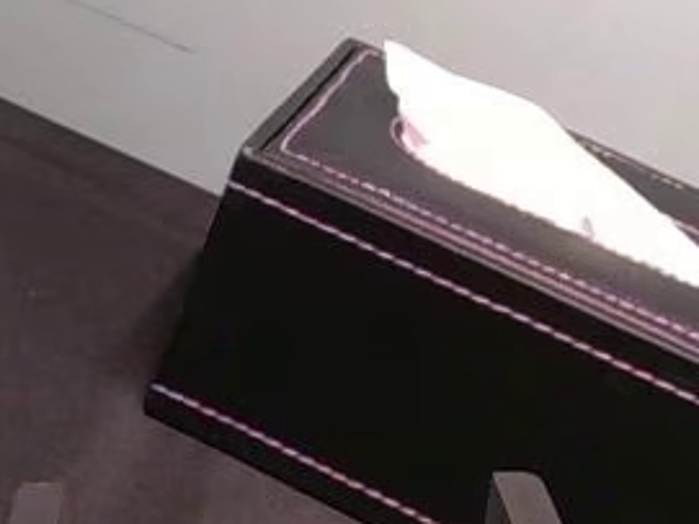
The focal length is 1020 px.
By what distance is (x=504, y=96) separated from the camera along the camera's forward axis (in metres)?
0.318

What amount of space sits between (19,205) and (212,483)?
0.474 feet

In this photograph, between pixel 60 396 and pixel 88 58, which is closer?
pixel 60 396

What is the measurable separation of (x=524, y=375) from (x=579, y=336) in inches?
0.71

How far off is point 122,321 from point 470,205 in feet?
0.421

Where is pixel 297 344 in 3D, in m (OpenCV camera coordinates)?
(-0.015, 0.023, 0.285)

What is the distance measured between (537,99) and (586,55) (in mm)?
39

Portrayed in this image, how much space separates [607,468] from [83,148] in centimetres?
25.6

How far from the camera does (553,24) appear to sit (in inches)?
24.66

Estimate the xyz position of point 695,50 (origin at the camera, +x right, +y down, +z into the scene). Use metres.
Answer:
(0.198, -0.123, 0.616)

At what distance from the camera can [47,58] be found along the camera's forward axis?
27.95 inches

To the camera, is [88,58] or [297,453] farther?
[88,58]

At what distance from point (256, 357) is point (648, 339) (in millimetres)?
104

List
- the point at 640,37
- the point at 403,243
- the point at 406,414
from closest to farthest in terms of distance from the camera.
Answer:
the point at 403,243, the point at 406,414, the point at 640,37

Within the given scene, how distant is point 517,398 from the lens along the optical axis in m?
0.276

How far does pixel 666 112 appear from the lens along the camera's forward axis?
63.4 centimetres

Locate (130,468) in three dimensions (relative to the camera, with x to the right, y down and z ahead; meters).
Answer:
(-0.063, 0.060, 0.288)

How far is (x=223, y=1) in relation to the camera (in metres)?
0.664

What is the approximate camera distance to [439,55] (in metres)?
0.650

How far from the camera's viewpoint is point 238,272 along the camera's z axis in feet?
0.916

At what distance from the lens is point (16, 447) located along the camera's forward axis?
0.276 m

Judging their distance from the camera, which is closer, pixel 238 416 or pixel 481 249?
pixel 481 249

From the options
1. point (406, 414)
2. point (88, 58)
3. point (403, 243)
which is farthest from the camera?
point (88, 58)
